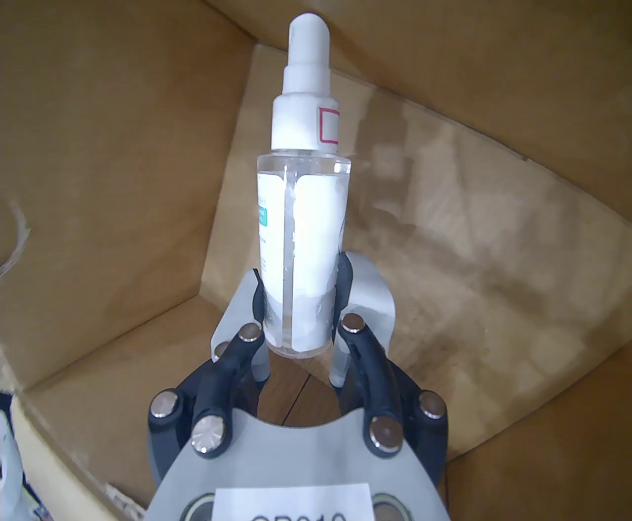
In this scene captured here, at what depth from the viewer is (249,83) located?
20.3 cm

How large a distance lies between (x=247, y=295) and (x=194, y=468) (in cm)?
6.3

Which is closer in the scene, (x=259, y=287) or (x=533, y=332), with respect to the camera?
(x=259, y=287)

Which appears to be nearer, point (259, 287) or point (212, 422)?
point (212, 422)

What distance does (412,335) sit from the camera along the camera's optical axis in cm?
20.0

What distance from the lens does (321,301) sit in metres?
0.110

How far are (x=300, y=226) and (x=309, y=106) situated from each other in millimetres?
44

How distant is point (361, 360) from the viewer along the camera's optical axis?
7.6 centimetres

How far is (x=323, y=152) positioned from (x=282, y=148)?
1.5 centimetres

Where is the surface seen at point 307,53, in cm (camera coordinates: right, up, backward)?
(0.0, 7.5, -8.0)

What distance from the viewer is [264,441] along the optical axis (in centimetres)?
6.1

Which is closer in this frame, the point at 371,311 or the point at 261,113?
the point at 371,311

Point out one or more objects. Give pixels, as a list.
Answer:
- clear spray bottle [301, 221]

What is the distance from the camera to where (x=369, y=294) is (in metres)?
0.096

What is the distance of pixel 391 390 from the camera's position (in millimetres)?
69

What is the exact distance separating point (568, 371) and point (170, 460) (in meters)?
0.246

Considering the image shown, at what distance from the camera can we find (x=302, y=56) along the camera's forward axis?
0.264 ft

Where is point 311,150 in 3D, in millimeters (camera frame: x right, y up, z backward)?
(1, 41, -86)
